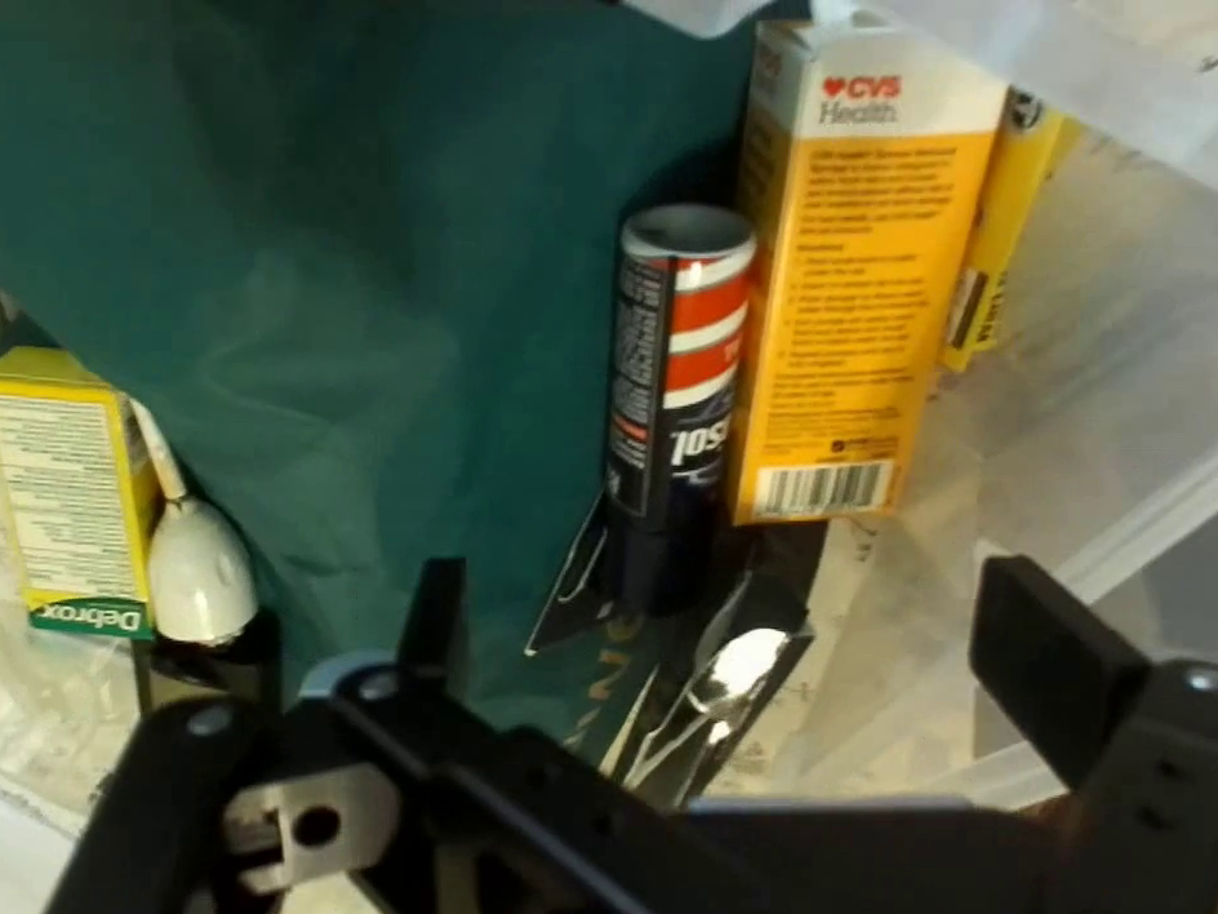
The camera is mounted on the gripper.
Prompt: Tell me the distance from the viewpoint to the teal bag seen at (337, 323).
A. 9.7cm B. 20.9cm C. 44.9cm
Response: B

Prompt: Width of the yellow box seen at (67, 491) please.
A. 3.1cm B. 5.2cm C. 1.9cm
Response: B

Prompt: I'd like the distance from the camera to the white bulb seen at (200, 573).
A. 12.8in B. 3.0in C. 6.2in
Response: A

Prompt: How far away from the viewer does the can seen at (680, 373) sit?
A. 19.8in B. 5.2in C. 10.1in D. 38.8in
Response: C

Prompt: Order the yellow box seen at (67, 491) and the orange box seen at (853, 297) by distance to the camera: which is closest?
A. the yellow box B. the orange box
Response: B

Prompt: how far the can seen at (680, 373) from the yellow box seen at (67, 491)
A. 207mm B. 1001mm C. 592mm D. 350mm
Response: A

